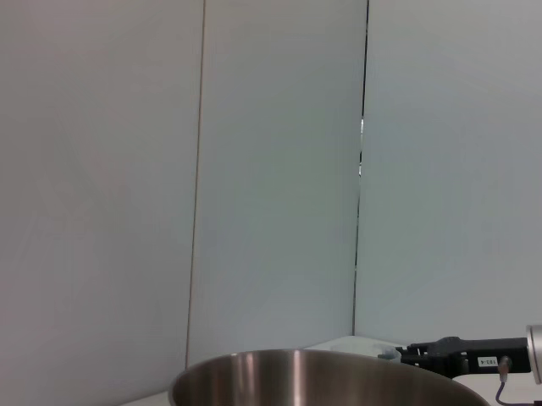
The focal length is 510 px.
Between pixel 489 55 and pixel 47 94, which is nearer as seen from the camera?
pixel 47 94

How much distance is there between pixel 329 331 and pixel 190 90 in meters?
0.522

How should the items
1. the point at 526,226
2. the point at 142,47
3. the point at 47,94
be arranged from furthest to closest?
1. the point at 526,226
2. the point at 142,47
3. the point at 47,94

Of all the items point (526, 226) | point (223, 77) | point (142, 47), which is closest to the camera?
point (142, 47)

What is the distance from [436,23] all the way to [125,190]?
68.0 cm

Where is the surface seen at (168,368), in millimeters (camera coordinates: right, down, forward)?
(-121, 204, 649)

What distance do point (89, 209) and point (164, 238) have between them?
0.363ft

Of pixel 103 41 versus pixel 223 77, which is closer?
pixel 103 41

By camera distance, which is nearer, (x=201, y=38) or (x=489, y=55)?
(x=201, y=38)

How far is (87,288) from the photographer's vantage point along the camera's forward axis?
0.555 metres

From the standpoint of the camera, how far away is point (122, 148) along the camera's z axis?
1.913ft

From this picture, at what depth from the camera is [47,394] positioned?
1.724 feet

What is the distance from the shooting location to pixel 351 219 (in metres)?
1.005

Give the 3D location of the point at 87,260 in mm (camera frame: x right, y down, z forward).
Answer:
(-189, 60, 554)

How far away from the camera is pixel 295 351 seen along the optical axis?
48.4cm

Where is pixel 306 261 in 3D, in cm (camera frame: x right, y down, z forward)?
(7.2, 9.8, 88.5)

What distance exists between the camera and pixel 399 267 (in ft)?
3.209

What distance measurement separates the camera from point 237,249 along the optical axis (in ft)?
2.437

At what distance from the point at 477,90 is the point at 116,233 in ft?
2.184

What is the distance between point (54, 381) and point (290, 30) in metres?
0.603

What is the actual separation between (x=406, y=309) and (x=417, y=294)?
0.121 feet

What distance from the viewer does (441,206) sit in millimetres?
932

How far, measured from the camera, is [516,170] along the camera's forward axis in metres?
0.856
